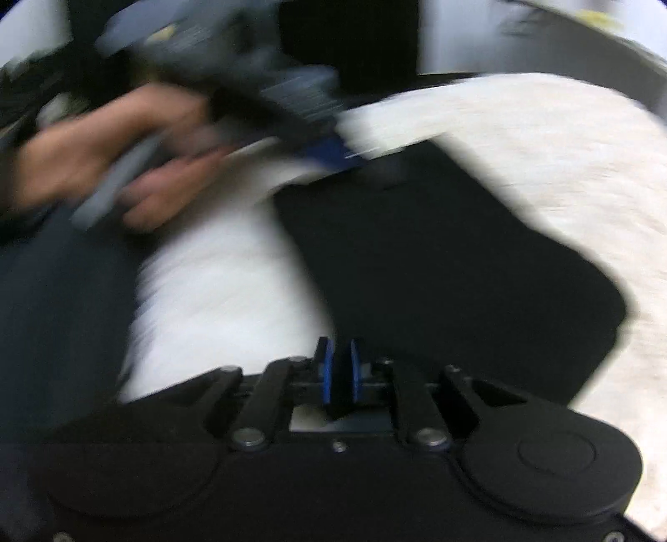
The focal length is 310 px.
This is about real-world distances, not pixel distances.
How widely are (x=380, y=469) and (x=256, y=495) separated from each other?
0.076 feet

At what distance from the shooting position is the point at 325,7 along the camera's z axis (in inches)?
40.74

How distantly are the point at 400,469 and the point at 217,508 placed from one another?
3.3 centimetres

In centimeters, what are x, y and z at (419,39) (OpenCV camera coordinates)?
(45.1, -127.7, 129.7)

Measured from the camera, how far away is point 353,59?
4.314ft

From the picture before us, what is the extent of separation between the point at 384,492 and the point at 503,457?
2.5cm

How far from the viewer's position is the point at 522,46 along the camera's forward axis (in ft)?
4.183

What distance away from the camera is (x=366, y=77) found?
1.425m

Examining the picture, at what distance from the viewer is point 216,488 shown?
0.042m

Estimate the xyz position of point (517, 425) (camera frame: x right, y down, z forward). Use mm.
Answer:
(40, 34, 55)

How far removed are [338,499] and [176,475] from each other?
29mm

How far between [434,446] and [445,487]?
1.0 cm

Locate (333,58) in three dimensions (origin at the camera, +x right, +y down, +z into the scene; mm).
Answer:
(-14, -1071, 1284)

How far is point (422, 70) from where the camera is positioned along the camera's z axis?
147.4cm

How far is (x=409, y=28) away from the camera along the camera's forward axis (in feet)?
4.043

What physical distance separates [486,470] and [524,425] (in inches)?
0.73

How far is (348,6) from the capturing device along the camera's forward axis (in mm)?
1055

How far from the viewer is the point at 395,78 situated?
1.480m
